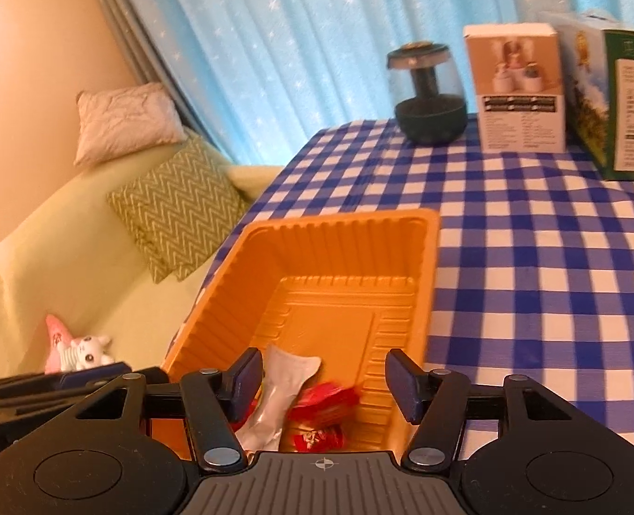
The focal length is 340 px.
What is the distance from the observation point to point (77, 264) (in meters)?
1.021

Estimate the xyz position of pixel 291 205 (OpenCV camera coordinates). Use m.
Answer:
(-0.039, -0.079, 0.530)

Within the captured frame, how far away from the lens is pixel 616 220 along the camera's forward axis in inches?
11.29

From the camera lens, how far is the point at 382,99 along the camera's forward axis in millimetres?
871

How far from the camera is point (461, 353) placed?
26.5 cm

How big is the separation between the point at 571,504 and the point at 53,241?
1320 millimetres

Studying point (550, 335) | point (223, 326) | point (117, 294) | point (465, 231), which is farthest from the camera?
point (117, 294)

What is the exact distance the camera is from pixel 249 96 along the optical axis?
3.748 feet

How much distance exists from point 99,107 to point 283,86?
0.769m

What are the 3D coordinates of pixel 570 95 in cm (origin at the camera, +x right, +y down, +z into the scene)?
(38.8, -25.8, 39.1)

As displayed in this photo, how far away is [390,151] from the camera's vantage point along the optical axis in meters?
0.567

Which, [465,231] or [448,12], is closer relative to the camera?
[465,231]

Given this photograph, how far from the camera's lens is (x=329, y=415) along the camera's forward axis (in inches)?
9.50

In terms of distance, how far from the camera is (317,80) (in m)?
0.928

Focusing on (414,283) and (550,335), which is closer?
(550,335)

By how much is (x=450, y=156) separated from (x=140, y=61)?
142.6cm

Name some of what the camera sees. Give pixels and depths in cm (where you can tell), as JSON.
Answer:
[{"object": "blurred red snack packet", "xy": [325, 405], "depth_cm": 24.0}, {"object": "white box", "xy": [519, 89], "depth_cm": 38.4}, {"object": "dark glass jar", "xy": [430, 92]}, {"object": "orange plastic tray", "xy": [339, 239], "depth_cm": 35.6}, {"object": "green box", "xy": [629, 99]}]

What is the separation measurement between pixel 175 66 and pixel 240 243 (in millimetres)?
1157
